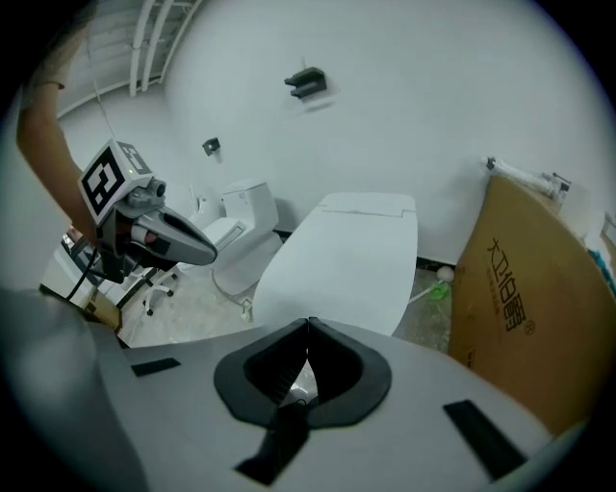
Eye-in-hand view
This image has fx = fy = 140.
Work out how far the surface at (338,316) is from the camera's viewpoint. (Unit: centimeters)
25.8
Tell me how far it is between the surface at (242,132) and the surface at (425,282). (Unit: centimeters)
162.9
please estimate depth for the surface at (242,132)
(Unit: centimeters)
86.9
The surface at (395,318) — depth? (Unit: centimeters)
22.4
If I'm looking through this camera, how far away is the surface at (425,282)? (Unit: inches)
28.4
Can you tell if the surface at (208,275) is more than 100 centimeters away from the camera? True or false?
False.
